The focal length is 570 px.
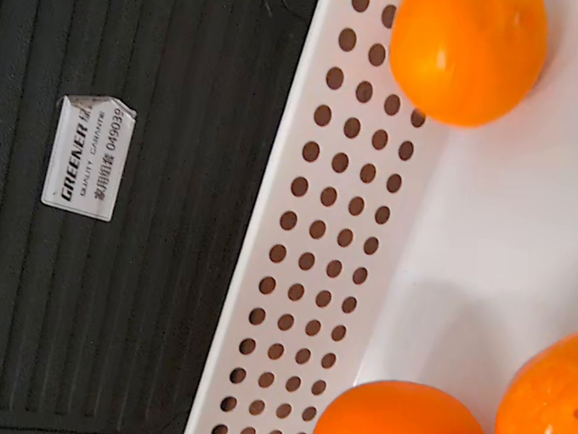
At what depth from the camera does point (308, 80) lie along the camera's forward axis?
0.234 meters

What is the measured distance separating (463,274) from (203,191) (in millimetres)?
192

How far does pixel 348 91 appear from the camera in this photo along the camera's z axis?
9.46 inches

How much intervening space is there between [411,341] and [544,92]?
0.354 feet

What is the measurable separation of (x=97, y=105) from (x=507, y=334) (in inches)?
9.99

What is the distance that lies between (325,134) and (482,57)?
0.069 m

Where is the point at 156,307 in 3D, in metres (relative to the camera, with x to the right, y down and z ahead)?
(-0.086, 0.057, 0.374)

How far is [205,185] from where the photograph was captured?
0.375 meters

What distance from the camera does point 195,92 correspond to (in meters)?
0.365

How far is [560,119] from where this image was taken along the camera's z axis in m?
0.211

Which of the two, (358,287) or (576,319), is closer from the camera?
(576,319)

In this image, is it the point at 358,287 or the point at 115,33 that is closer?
the point at 358,287

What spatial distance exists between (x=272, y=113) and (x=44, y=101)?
0.438 ft

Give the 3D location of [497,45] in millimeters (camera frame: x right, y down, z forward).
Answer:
(69, -51, 195)

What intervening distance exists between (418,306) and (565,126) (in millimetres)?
91

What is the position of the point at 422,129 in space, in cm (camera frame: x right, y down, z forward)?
(5.8, -3.3, 25.4)

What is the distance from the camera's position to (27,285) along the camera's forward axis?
0.343 meters

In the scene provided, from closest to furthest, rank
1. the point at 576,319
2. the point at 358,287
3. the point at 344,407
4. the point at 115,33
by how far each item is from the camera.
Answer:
the point at 576,319
the point at 344,407
the point at 358,287
the point at 115,33

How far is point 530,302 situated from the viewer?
7.94 inches

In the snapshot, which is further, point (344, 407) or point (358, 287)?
point (358, 287)

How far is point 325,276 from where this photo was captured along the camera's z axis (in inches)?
10.17

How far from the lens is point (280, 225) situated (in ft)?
0.805

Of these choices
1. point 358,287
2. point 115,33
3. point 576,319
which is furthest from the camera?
point 115,33
